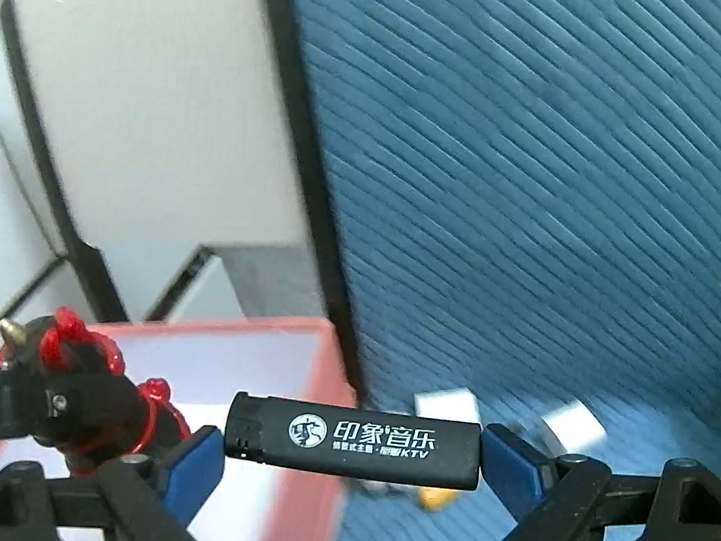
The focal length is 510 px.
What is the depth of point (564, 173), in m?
0.324
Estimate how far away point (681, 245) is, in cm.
32.4
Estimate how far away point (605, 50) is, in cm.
26.7
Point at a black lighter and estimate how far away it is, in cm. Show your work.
Location: (352, 442)
Edges: (225, 425), (479, 459)
Span in pixels = √((479 - 225)² + (459 - 425)²) = 256 px
Actual span ≈ 7.2 cm
Distance from the camera = focal length × actual span / span in pixels = 510 × 7.2 / 256 = 14.3 cm
